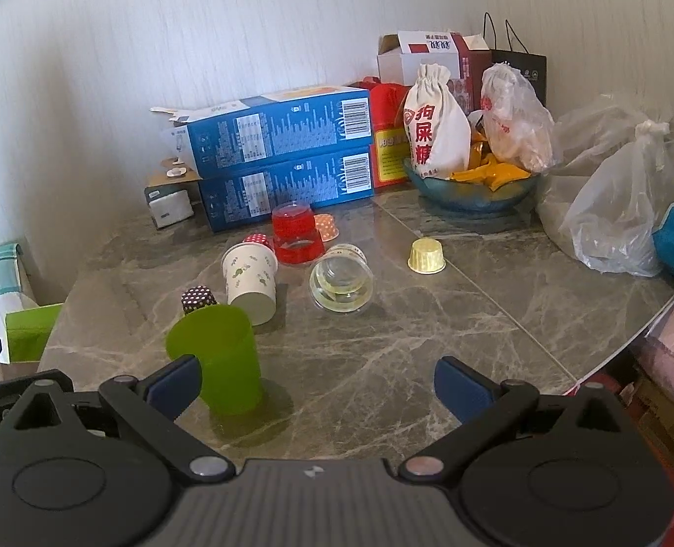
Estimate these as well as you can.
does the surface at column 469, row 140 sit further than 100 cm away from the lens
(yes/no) no
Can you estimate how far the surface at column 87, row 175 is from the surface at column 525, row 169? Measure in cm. 91.0 cm
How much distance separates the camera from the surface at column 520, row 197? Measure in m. 0.514 m
